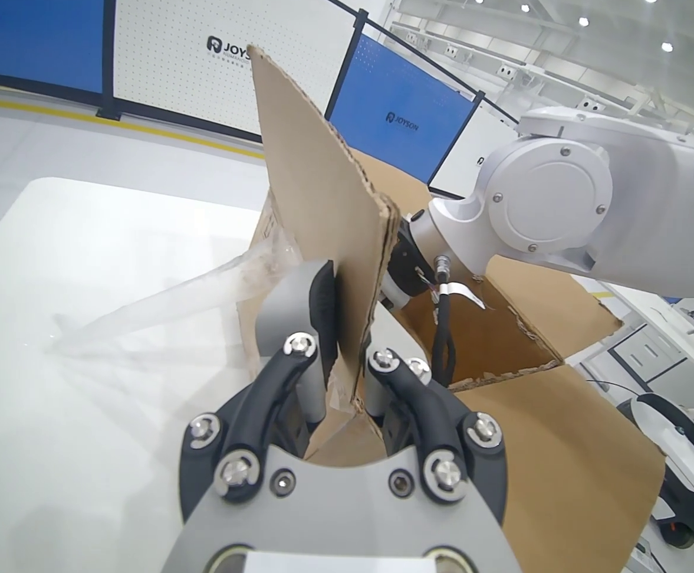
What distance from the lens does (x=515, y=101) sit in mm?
4406

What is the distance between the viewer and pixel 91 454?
0.22 m

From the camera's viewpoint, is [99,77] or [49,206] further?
[99,77]

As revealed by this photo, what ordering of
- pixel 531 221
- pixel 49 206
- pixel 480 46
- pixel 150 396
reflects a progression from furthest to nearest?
pixel 480 46, pixel 49 206, pixel 150 396, pixel 531 221

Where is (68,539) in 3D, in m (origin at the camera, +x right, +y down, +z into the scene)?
(-0.199, 0.181, 0.175)

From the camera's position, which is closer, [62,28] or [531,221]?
[531,221]

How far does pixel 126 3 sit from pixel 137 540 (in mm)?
2454

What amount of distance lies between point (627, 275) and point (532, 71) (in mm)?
5959

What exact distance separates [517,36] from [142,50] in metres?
5.34

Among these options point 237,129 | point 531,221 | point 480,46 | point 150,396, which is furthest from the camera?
point 480,46

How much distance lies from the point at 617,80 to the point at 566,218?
613.2 centimetres

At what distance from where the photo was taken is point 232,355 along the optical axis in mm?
331

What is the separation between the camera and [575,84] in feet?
13.76

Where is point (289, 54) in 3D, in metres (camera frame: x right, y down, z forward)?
(-0.414, -1.670, 1.944)

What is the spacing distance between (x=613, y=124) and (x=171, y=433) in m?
0.41

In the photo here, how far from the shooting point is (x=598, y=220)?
175mm

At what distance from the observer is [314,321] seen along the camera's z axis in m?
0.10

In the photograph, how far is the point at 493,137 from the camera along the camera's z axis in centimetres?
322.4

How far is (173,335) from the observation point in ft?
1.05

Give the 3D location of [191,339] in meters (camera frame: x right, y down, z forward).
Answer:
(-0.183, 0.063, 0.324)

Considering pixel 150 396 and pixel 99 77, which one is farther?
pixel 99 77

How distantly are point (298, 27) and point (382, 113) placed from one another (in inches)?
38.50

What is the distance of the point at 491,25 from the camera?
417.6cm
